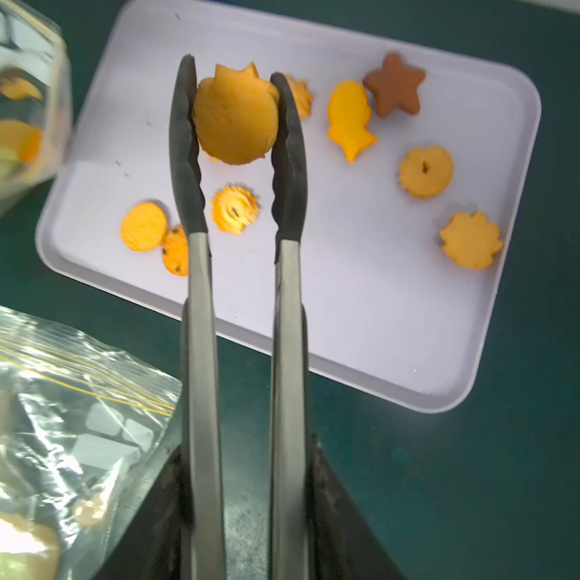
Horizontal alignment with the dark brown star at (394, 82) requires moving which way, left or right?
That's right.
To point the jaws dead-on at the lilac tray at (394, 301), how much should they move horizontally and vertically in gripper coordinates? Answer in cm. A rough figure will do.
To line the gripper up with the lilac tray at (394, 301) in its own frame, it should move 12 centimetres right and 4 centimetres down.
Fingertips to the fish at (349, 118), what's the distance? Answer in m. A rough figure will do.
Looks like 0.27 metres.
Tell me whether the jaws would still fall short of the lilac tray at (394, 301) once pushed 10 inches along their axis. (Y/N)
N.
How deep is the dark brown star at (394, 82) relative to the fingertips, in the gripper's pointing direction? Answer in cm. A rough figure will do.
The dark brown star at (394, 82) is 25 centimetres ahead.
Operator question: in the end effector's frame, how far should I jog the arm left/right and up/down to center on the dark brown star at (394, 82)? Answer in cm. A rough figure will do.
In the tool frame, pointing the fingers straight at the dark brown star at (394, 82) calls for a shift of 12 centimetres right and 11 centimetres up.
